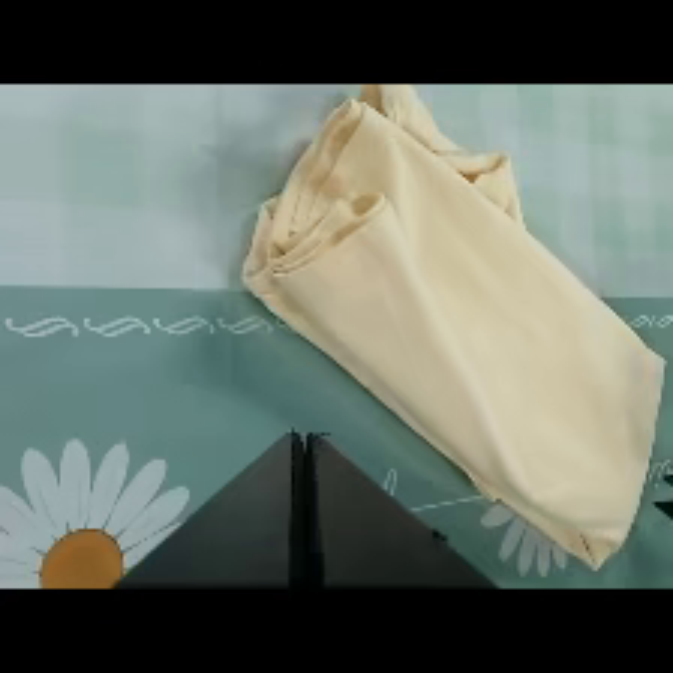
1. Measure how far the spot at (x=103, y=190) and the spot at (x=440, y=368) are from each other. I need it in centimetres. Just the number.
19.3
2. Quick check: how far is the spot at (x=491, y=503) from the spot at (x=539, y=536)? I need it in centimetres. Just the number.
5.1
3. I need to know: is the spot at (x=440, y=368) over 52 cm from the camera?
No
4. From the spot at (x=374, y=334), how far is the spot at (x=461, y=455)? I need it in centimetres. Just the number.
9.5
